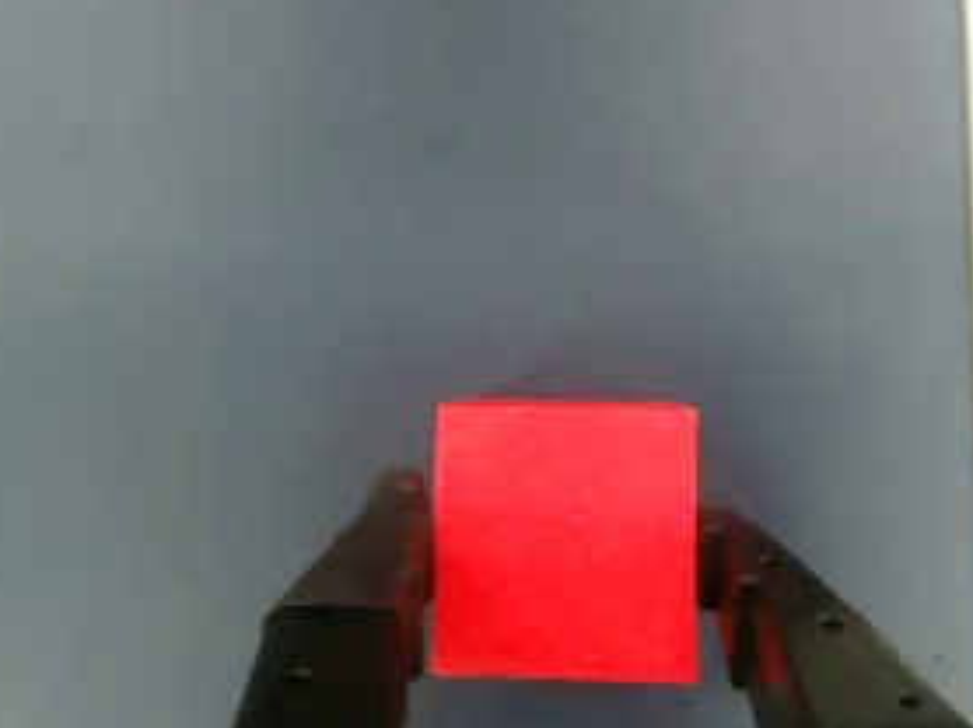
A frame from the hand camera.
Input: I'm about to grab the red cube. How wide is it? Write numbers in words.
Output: Four centimetres.
